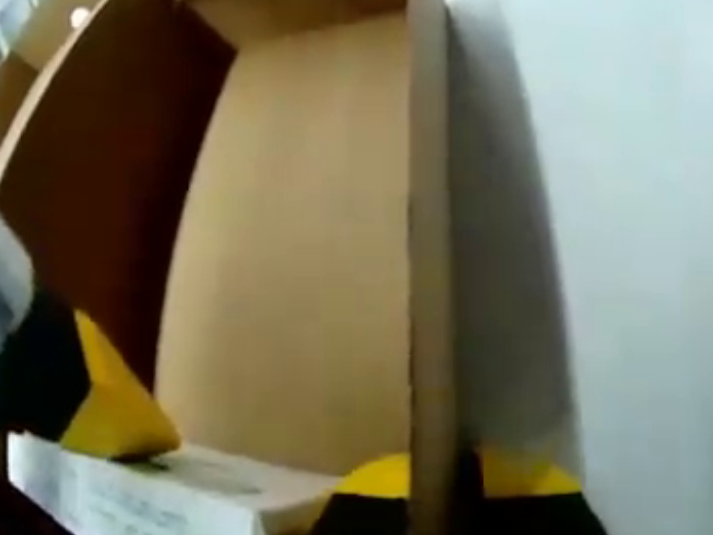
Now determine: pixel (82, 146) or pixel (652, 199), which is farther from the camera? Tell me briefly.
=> Pixel (82, 146).
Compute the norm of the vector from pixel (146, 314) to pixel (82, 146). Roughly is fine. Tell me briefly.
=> Roughly 8 centimetres.
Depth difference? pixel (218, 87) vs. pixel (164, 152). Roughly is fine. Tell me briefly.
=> by 3 centimetres
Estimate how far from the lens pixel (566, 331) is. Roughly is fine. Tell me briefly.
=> Maybe 13 centimetres.
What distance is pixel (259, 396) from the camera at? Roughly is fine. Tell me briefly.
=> Depth: 15 centimetres.
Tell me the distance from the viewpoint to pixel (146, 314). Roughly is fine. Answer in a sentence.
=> It's 19 centimetres away.
